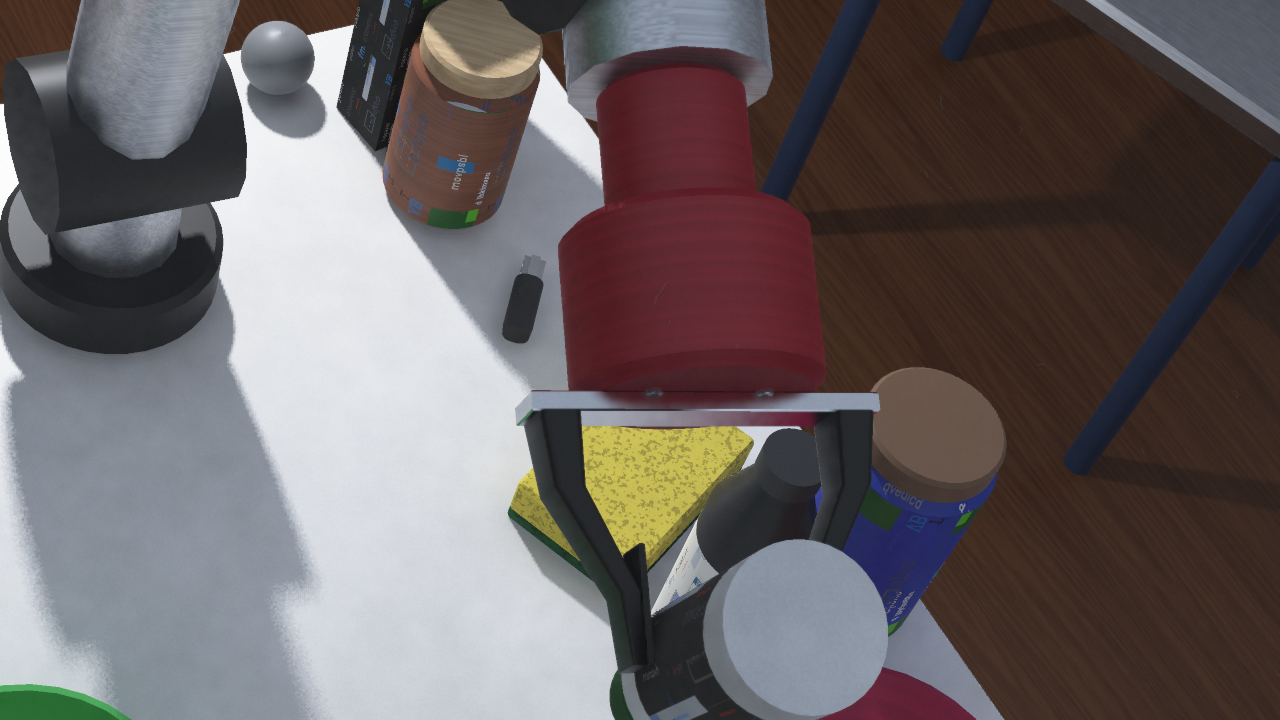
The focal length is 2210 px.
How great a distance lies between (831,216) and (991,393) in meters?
0.243

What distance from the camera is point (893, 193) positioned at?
2.236m

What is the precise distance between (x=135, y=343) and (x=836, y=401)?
519mm

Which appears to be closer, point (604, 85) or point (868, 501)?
point (604, 85)

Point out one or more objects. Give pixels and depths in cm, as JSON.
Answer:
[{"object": "jar", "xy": [462, 113], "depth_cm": 110.8}, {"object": "bottle", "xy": [763, 642], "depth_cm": 56.4}]

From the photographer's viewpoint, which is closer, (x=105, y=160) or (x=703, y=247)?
(x=703, y=247)

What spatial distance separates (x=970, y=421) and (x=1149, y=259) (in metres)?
1.329

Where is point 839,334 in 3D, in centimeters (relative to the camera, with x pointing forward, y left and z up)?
(210.0, -18.9, 2.4)

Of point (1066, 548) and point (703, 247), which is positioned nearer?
point (703, 247)

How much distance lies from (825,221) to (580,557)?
1584mm

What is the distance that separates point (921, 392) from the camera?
3.307ft

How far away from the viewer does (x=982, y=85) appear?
2372mm

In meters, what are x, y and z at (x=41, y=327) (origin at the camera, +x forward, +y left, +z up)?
(1.067, 0.289, 0.016)

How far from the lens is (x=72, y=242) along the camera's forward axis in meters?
1.050

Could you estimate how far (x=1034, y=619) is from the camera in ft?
6.406

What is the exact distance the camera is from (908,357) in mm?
2104

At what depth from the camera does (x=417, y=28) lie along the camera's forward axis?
1.140 m

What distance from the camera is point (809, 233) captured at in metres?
0.651
